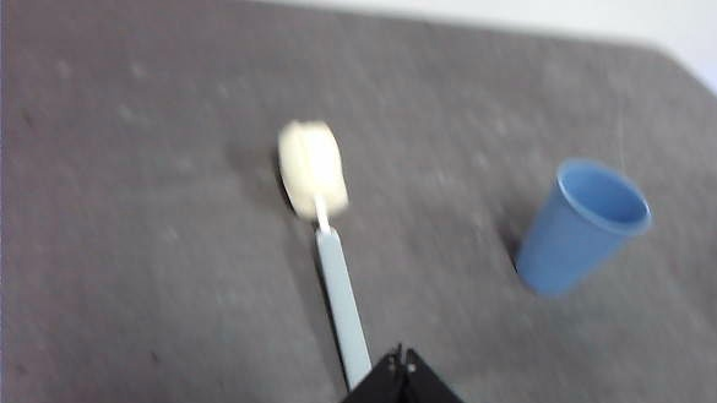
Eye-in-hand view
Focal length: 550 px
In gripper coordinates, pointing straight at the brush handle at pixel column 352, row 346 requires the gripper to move down.
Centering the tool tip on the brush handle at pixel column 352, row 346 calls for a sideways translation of 0.036m left.
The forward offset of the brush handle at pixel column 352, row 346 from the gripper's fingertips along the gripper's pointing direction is 0.239m.
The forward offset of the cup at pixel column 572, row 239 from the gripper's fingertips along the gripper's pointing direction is 0.314m.
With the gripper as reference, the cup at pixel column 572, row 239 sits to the right.
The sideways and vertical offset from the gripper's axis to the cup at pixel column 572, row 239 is 0.139m right and 0.075m down.
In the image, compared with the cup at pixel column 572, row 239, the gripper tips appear lower.
